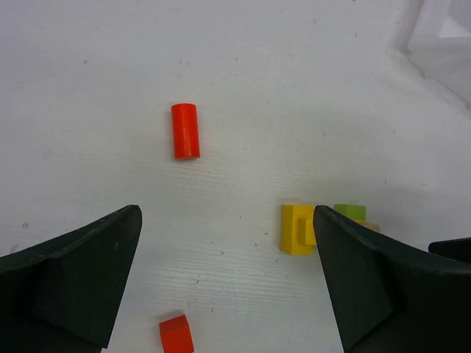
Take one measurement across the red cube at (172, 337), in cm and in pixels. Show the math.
Real span ≈ 2.5 cm
Endpoints: (160, 340), (189, 333)
Apparent span = √((189 - 160)² + (340 - 333)²) = 30 px
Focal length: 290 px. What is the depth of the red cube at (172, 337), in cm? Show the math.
Depth = focal length · real span / apparent span = 290 · 2.5 / 30 = 24.2 cm
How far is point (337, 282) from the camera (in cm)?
11.7
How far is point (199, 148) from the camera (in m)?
0.272
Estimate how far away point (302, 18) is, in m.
0.333
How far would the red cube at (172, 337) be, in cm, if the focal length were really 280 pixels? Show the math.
Depth = focal length · real span / apparent span = 280 · 2.5 / 30 = 23.3 cm
